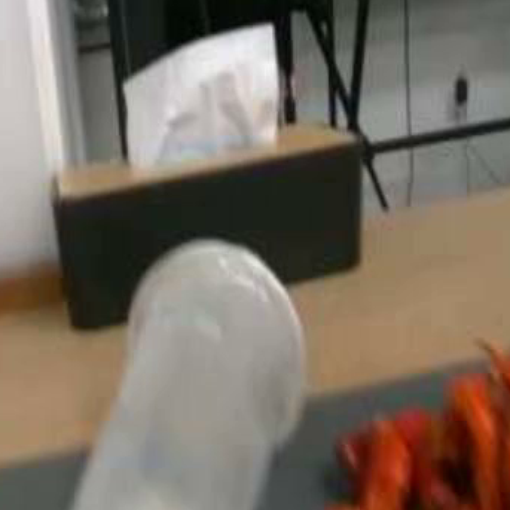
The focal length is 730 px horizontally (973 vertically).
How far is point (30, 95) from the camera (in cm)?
55.8
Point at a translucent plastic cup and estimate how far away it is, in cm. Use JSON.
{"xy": [183, 466], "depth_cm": 28.3}
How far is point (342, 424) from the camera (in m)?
0.389
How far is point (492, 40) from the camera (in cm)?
266.5
